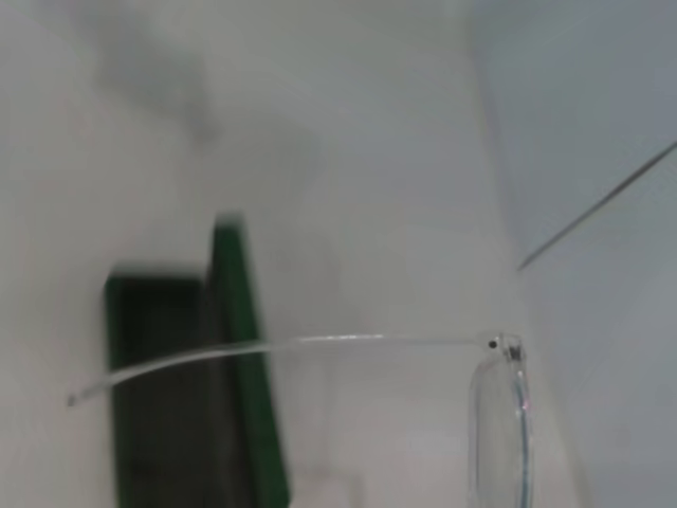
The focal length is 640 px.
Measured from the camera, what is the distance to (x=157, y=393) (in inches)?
14.94

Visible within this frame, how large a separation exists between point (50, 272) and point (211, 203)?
12.3cm

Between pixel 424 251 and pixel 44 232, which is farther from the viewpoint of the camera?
pixel 424 251

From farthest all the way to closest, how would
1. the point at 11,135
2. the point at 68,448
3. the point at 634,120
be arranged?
the point at 634,120, the point at 11,135, the point at 68,448

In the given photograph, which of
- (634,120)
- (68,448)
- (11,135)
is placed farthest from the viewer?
(634,120)

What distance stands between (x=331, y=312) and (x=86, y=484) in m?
0.195

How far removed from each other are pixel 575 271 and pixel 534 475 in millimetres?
167

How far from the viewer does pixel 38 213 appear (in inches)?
15.94

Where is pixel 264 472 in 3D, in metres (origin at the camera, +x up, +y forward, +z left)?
(-0.109, 0.325, 0.041)

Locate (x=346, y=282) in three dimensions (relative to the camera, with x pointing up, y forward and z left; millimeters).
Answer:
(-20, 488, -1)

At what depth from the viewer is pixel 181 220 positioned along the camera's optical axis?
452 millimetres

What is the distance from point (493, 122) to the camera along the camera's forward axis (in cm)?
67.5

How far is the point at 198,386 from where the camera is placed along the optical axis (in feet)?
1.290

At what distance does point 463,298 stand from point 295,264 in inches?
5.91

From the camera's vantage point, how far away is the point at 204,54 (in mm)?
541

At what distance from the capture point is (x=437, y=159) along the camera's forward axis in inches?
24.14

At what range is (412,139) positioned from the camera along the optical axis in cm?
61.2

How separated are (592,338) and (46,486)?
1.278 feet

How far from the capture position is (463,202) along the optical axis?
0.598 metres

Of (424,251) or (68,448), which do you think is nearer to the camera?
(68,448)

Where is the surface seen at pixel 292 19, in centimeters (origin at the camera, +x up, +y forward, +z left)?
(22.7, 62.1, 5.1)

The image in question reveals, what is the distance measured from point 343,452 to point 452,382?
0.352 ft

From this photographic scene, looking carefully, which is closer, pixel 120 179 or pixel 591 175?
pixel 120 179
